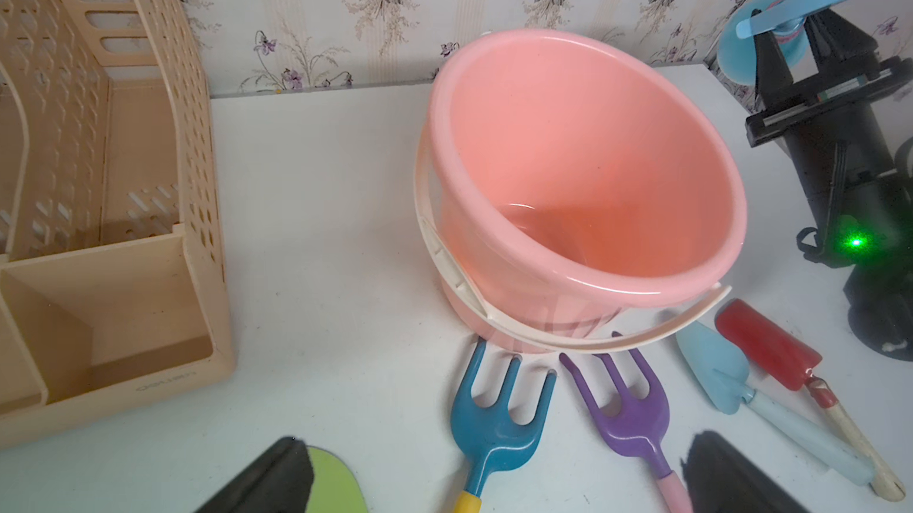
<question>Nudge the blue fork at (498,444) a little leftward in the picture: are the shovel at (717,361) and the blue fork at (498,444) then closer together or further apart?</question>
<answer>further apart</answer>
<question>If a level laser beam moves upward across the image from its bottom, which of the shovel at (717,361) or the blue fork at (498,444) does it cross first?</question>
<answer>the blue fork</answer>
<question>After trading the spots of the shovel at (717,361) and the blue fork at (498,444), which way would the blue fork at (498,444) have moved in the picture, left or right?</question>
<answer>right</answer>
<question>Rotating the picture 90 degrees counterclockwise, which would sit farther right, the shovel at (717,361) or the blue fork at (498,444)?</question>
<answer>the blue fork</answer>
